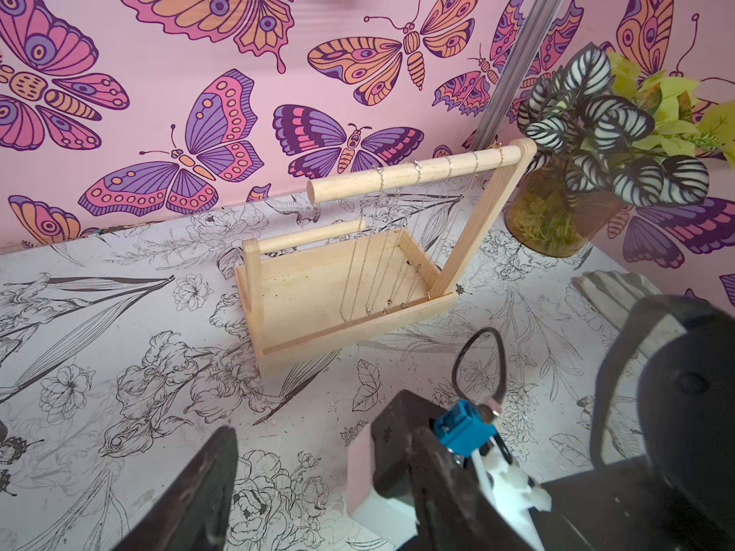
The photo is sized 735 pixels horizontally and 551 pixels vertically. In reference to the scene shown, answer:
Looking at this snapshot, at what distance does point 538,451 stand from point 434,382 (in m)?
0.133

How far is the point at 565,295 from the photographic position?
1.919 feet

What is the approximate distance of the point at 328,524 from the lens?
306 mm

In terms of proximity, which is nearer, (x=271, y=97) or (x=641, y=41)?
(x=271, y=97)

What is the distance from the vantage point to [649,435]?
10.8cm

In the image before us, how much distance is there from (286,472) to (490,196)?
0.360 m

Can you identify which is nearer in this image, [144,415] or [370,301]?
[144,415]

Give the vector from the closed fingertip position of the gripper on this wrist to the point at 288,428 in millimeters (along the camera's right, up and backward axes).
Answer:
(-79, -117, -255)

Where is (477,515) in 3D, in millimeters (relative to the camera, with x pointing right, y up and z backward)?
(21, -45, -66)

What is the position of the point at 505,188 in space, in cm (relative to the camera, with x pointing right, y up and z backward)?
(14.4, 8.8, -35.4)

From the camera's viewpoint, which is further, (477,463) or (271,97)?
(271,97)

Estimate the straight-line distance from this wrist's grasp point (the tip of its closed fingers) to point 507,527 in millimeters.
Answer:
50

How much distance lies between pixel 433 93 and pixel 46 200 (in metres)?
0.741

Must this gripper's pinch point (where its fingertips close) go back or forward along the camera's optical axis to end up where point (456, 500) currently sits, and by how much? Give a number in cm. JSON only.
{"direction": "back", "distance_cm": 2.5}

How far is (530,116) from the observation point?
486 millimetres

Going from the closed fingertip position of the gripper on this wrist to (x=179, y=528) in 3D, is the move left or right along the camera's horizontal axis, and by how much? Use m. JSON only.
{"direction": "left", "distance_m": 0.023}

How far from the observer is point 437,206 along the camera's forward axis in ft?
2.247

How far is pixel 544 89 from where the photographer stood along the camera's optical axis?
0.472 m

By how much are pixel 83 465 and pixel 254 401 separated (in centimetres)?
17.5

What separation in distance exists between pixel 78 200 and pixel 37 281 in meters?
0.133

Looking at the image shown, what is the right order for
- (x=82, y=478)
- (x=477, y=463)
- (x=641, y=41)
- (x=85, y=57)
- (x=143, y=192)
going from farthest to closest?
(x=641, y=41)
(x=143, y=192)
(x=85, y=57)
(x=82, y=478)
(x=477, y=463)

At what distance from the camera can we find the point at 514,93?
2.530ft

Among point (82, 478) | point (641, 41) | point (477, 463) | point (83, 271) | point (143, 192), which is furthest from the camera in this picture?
point (641, 41)

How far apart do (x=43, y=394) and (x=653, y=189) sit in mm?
776

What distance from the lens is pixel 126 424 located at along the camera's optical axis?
310mm

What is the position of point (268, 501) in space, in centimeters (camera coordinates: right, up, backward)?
(-10.1, -21.3, -30.4)

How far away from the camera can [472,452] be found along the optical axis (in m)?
0.125
